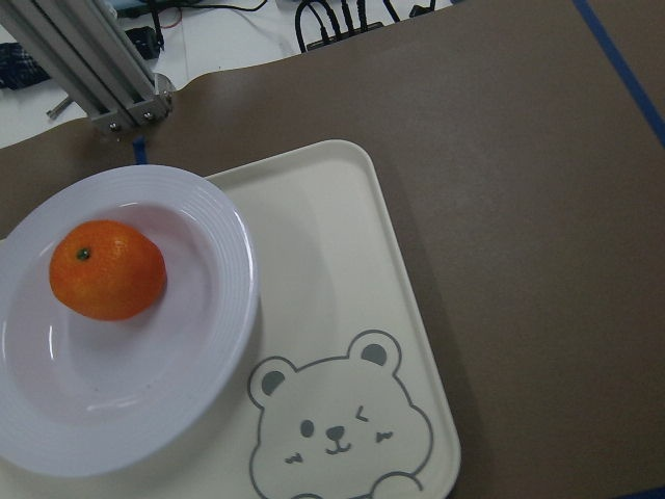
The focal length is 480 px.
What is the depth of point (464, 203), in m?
0.349
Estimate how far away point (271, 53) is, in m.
0.590
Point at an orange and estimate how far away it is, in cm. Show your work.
Pixel: (107, 270)
Endpoints: (85, 315), (130, 226)
Span in pixels = sqrt((130 - 85)**2 + (315 - 226)**2) = 100 px
True span ~ 6.8 cm
Distance from the camera = focal length * true span / span in pixels = 480 * 6.8 / 100 = 32.6 cm
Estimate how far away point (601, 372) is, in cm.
28.9
